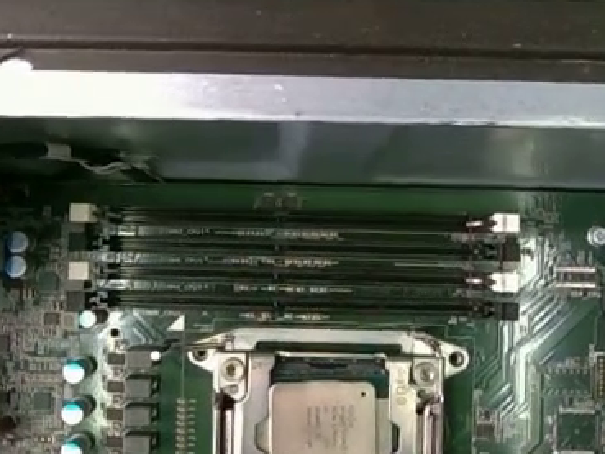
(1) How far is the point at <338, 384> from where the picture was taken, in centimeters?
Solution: 23.0 centimeters.
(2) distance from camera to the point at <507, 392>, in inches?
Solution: 9.5 inches.
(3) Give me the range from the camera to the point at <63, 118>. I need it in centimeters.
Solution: 9.5 centimeters.
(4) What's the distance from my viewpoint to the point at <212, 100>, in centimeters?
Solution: 9.3 centimeters.
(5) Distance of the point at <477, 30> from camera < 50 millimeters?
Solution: No.
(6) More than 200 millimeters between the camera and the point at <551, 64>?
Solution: No.
